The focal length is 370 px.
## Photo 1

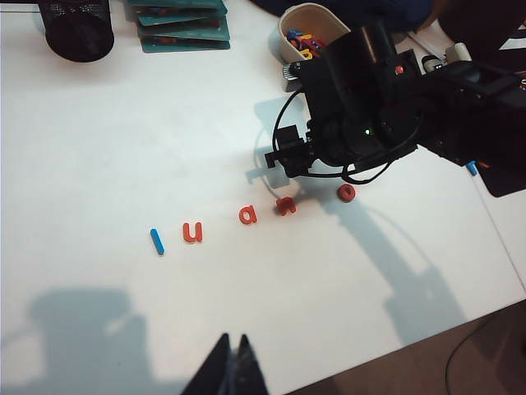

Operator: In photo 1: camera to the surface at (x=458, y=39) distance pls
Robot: Approx. 73.6cm
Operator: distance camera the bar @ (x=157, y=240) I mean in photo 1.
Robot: Approx. 43.3cm
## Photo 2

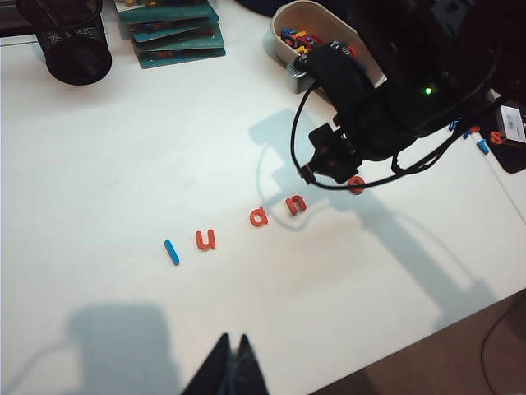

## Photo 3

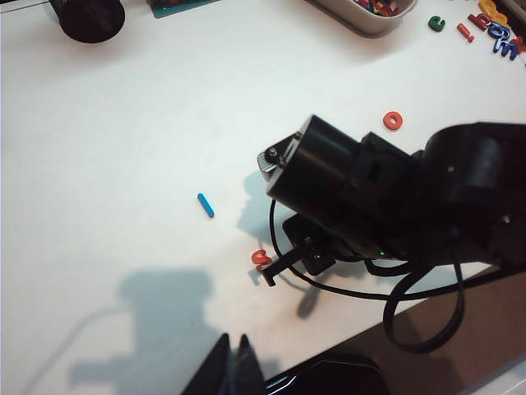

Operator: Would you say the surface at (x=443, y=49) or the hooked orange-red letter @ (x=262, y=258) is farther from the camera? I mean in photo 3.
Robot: The surface at (x=443, y=49)
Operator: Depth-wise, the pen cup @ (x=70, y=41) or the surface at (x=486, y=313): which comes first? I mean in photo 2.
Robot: The pen cup @ (x=70, y=41)
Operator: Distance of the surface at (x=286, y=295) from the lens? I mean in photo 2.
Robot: Approx. 45.1cm
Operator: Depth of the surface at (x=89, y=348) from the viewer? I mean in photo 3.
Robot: Approx. 38.2cm
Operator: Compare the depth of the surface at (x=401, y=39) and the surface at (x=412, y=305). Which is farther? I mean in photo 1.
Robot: The surface at (x=401, y=39)
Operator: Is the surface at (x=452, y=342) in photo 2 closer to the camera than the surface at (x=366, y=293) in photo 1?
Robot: No
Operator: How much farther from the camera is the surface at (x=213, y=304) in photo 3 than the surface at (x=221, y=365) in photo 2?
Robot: 32.2cm
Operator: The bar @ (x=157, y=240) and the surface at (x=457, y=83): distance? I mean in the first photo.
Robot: Approx. 33.8cm
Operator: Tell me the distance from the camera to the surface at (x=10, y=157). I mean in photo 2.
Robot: Approx. 44.9cm
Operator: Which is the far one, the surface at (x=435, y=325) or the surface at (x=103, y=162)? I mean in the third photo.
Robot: The surface at (x=435, y=325)
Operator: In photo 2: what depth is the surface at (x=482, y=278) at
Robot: Approx. 51.4cm
